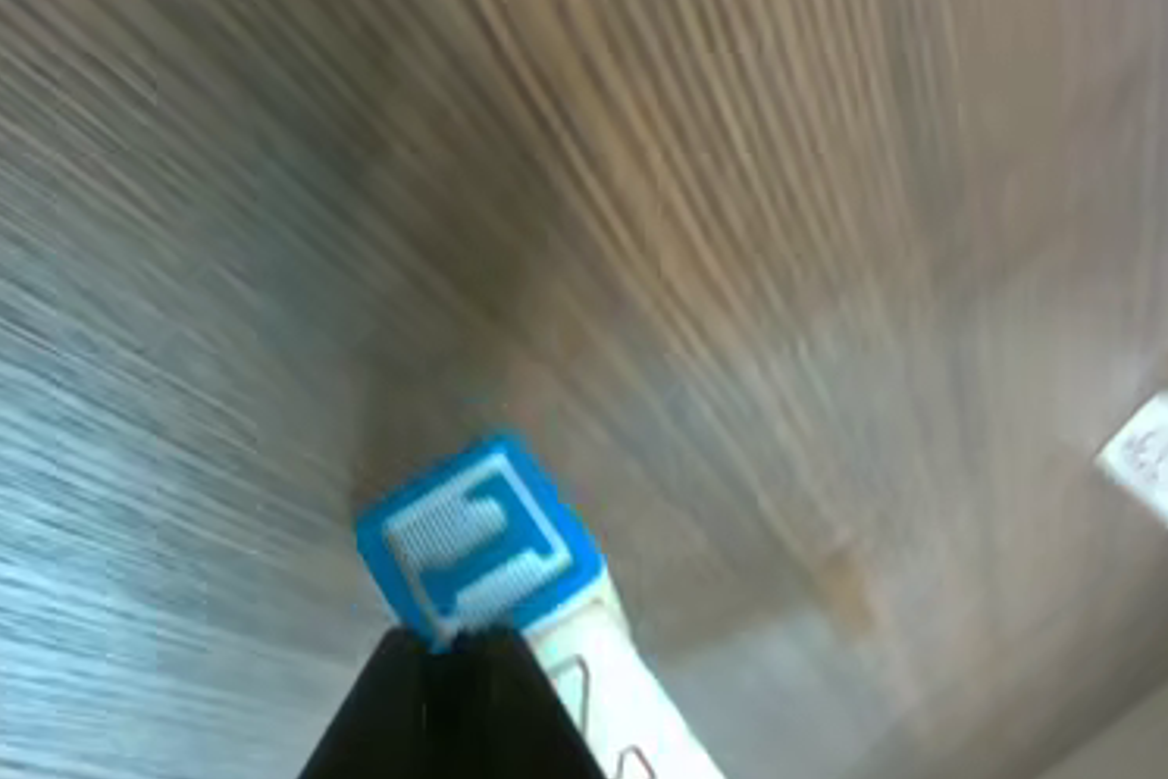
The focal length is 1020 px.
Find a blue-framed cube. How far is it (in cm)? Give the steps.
Position in the image: (480, 552)
Edge pixels: (393, 605), (558, 498)
Size in the image = √((558 - 393)² + (605 - 498)²) = 197 px
Actual size ≈ 2.9 cm
Depth = focal length × actual size / size in the image = 1020 × 2.9 / 197 = 15.0 cm
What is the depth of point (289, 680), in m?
0.18
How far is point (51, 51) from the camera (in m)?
0.09
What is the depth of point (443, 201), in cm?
12.5
